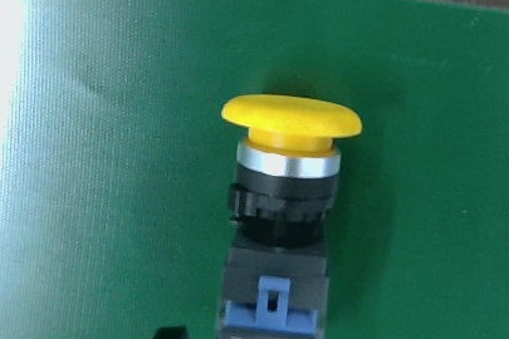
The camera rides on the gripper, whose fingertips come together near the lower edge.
the yellow-capped button at 282,241 camera distance: 160 millimetres.
hand lateral shift for the yellow-capped button at 282,241: 20 millimetres to the left.
Image vertical correction to aim the fingers at the yellow-capped button at 282,241: Up.
